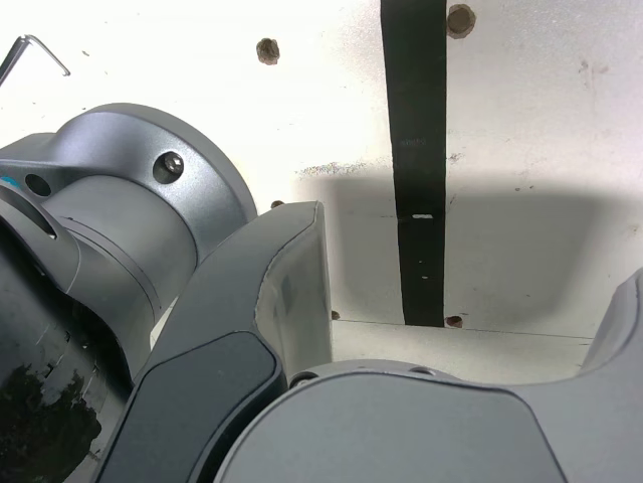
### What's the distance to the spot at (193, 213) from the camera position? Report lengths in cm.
16.7 centimeters or so.

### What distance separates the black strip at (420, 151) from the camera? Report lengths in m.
The depth is 0.148 meters.

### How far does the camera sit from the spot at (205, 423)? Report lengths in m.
Close to 0.062 meters.

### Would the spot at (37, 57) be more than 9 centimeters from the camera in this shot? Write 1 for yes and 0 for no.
1

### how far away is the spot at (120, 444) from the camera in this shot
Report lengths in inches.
Somewhere near 2.4 inches.

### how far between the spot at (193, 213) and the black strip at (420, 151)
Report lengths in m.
It comes to 0.096 meters.

